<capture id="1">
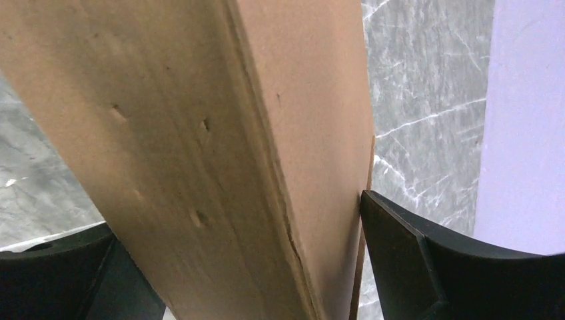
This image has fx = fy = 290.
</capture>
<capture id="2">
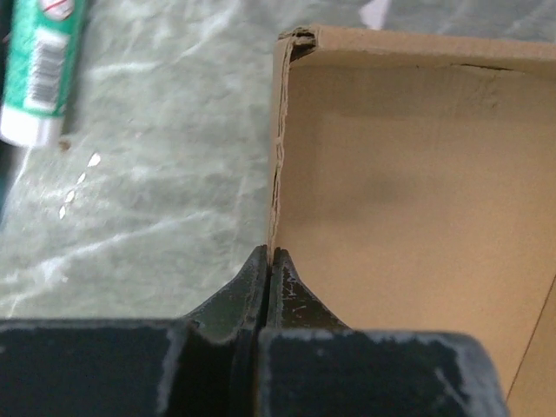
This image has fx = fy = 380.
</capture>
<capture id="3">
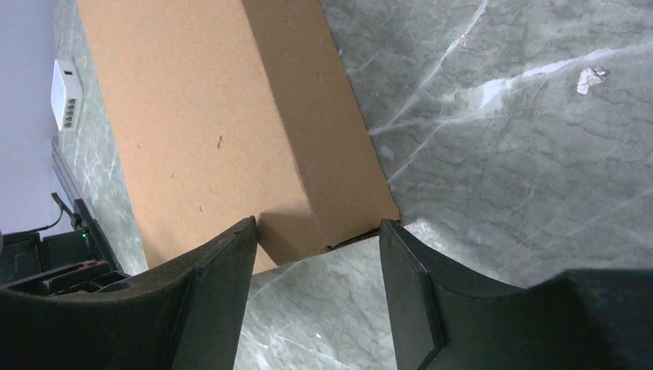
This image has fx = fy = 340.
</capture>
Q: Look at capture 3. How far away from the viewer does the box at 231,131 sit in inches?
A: ~6.0 in
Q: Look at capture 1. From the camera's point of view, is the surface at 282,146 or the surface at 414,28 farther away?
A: The surface at 414,28
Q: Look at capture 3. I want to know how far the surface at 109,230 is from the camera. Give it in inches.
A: ~20.6 in
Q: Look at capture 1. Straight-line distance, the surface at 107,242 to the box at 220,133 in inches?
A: ~2.1 in
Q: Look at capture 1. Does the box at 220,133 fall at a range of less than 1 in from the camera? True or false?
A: False
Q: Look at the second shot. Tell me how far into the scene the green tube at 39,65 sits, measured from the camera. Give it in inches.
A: ~5.2 in
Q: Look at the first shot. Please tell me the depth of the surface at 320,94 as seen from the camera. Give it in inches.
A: ~3.5 in
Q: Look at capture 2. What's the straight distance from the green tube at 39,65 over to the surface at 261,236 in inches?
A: ~4.5 in
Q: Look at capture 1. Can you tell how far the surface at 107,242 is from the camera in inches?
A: ~3.2 in
